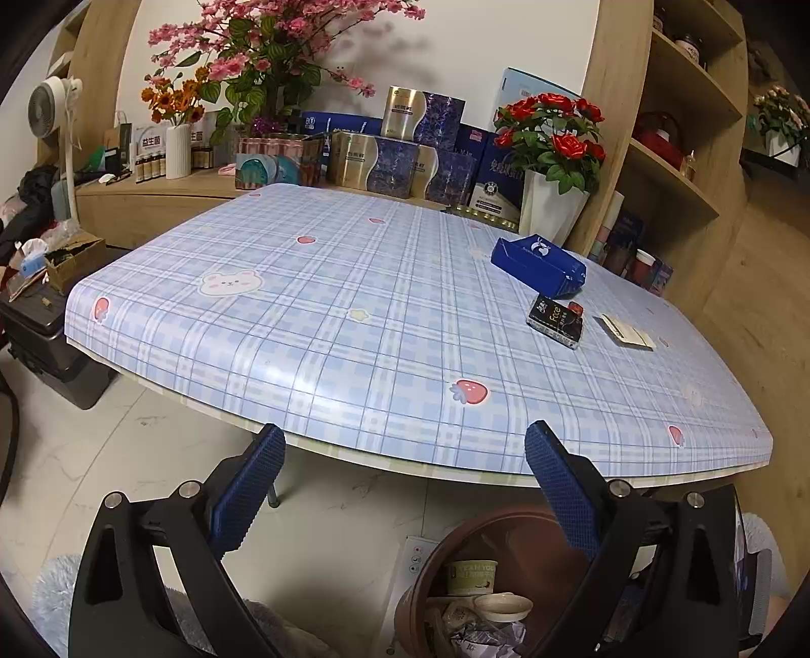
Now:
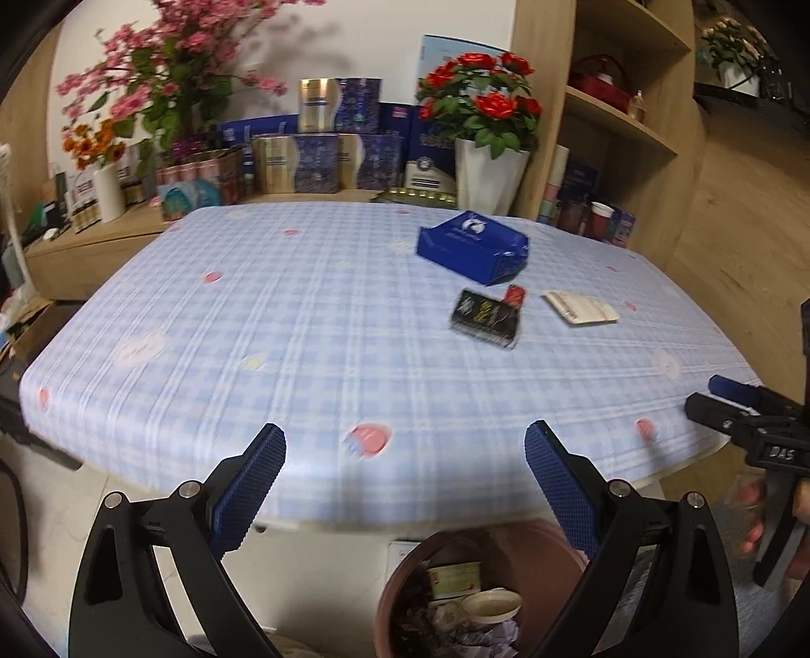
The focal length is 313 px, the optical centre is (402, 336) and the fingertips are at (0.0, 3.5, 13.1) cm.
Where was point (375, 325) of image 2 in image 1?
[466, 308]
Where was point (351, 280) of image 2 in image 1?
[439, 269]
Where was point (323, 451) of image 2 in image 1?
[433, 394]
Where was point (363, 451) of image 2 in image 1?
[465, 400]
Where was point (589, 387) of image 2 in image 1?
[632, 392]
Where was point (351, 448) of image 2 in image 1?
[456, 396]
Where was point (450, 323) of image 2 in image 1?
[527, 319]
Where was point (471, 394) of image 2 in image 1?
[547, 374]
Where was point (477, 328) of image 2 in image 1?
[549, 326]
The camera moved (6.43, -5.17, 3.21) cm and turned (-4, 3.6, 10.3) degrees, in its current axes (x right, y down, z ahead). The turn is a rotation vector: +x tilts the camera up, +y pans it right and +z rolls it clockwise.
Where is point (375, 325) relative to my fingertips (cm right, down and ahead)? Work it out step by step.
Match in image 1: (466, 308)
Lens distortion: small
With the camera's turn undone = (466, 308) rotated by (4, -3.6, -10.3) degrees = (438, 277)
Disparity in x = 438 - 375 = 63 px
Pixels from centre = 438 - 402 = 36 px
Depth = (focal length * move right - pixels from centre * move ahead) / disparity = (313 * 6.43 - 36 * 3.21) / 63 = (2012.59 - 115.56) / 63 = 1897.03 / 63 = 30.1 cm
Right of the camera = (x - centre x) * depth / focal length = (375 - 402) * 30.1 / 313 = -2.6 cm
Down from the camera = (y - centre y) * depth / focal length = (325 - 336) * 30.1 / 313 = -1.1 cm
Offset = (right, down, depth) - fingertips = (-2.6, -1.1, 30.1) - (0.0, 3.5, 13.1) = (-2.6, -4.6, 17.0) cm
Between the fingers? no
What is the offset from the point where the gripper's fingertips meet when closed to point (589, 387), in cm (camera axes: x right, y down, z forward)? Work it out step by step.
Match in image 1: (632, 392)
Lens distortion: too large to triangulate
Depth by eye: about 25.7 cm
Right of the camera: about 17.8 cm
Down from the camera: about 4.9 cm
Offset = (right, down, depth) - fingertips = (17.8, 4.9, 25.7) - (0.0, 3.5, 13.1) = (17.8, 1.4, 12.6) cm
Between the fingers? no
